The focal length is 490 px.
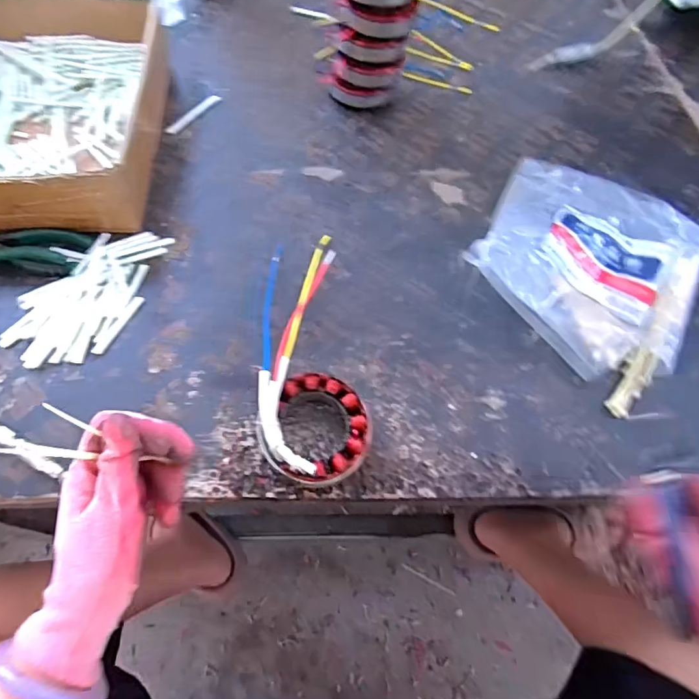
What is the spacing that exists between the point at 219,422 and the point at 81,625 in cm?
16.8

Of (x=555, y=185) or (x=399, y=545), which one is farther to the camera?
(x=399, y=545)

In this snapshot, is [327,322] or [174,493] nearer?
[174,493]

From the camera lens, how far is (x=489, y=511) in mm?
737

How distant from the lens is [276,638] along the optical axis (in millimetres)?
844

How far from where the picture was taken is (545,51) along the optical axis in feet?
2.275

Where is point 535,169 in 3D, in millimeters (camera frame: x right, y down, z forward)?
(217, -216, 586)

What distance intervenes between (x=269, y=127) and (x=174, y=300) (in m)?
0.263

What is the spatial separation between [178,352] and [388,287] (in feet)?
0.701

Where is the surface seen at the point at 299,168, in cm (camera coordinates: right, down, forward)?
(-6.0, -21.2, 54.6)

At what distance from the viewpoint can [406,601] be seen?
2.891 ft

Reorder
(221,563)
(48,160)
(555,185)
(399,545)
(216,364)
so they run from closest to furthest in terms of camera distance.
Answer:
(216,364), (48,160), (555,185), (221,563), (399,545)

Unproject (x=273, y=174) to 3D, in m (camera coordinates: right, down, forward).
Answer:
(-0.089, -0.202, 0.535)

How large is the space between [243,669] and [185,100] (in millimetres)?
869

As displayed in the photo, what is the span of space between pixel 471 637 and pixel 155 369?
2.408 feet

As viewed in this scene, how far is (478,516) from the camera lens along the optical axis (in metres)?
0.745

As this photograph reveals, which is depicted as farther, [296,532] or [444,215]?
[296,532]

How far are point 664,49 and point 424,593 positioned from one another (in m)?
0.922

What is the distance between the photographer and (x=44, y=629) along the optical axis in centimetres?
27.7

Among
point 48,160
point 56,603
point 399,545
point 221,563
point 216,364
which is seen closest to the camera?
point 56,603

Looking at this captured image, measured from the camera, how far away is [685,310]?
49.8 cm

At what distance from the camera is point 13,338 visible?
41.3 centimetres

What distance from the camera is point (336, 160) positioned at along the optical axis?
56.2cm
